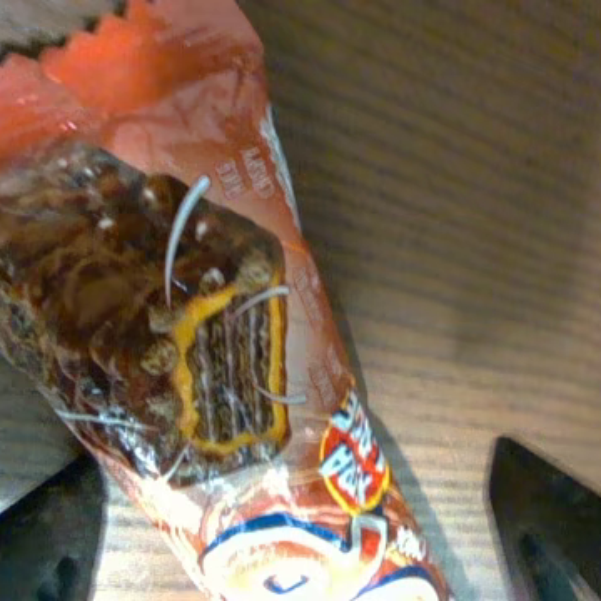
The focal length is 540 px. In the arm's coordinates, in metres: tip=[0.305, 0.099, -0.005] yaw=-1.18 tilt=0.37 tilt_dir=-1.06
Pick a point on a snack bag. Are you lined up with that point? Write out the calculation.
Snack bag: at (69, 177)
Going straight down, the gripper lands at: (272, 496)
Gap right in the image: about -0.027 m
Gap up in the image: about 0.056 m
Image right, in the arm's axes = (cos(yaw), sin(yaw)) = (cos(-1.18), sin(-1.18)) = (0.381, -0.925)
Image up, in the arm's axes = (-sin(yaw), cos(yaw)) = (0.925, 0.381)
Move = gap right * image right + gap up * image up = -0.027 * (0.381, -0.925) + 0.056 * (0.925, 0.381) = (0.042, 0.046) m
Goal = tip + move = (0.305, 0.099) + (0.042, 0.046) = (0.347, 0.145) m
Distance to move = sqrt(0.042^2 + 0.046^2) = 0.062 m
Lined up (within 0.02 m)? 0.062 >= 0.02, so no
